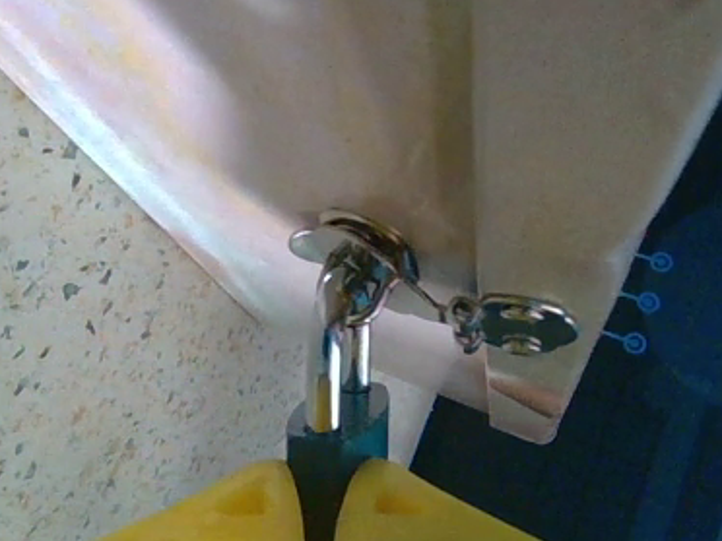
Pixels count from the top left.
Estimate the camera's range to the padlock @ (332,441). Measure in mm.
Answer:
90 millimetres
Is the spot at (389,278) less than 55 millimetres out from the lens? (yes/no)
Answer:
No
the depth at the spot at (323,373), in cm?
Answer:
9.1 centimetres
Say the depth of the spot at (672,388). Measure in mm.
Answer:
631 millimetres
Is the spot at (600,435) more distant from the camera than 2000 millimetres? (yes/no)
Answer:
No
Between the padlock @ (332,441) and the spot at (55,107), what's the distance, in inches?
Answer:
2.5 inches
